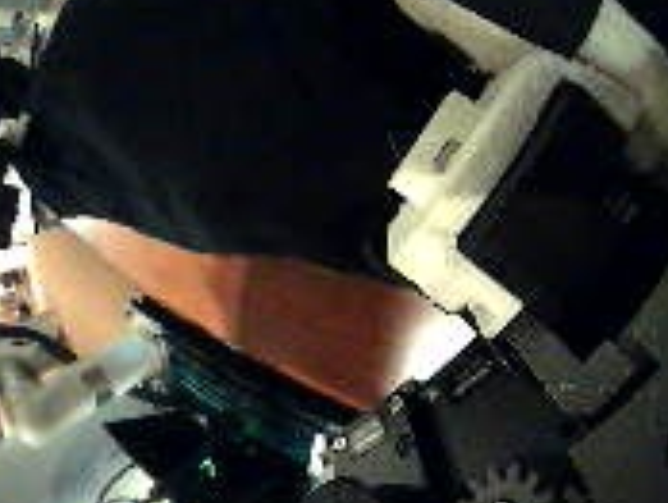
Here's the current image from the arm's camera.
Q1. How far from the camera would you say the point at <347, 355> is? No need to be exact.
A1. The point at <347, 355> sits about 25 cm away.

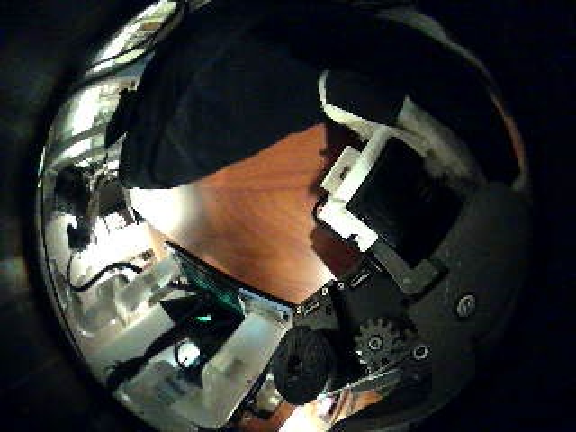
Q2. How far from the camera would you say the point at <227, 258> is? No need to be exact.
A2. The point at <227, 258> sits about 16 cm away.

